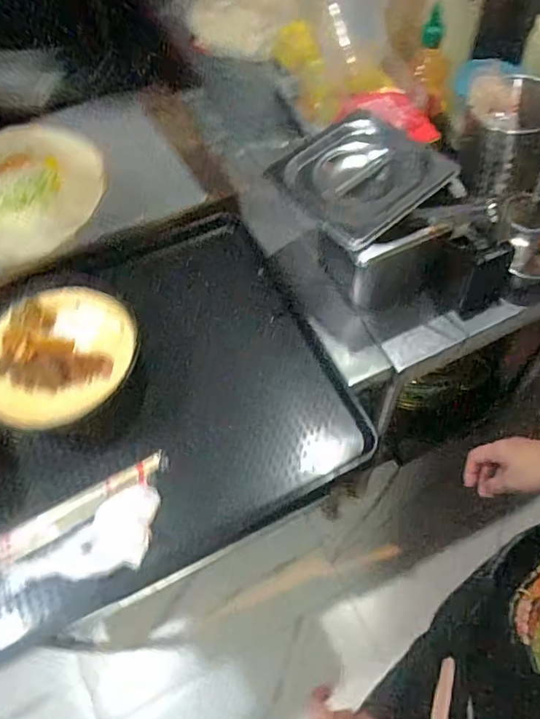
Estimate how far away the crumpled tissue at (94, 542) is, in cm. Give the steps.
Edges: (33, 579), (156, 489)
Real size: about 15.8 cm
Size in the image = sqrt((156 - 33)^2 + (579 - 489)^2) = 152 px
Focal length: about 540 px
Depth = focal length * real size / size in the image = 540 * 15.8 / 152 = 56.1 cm
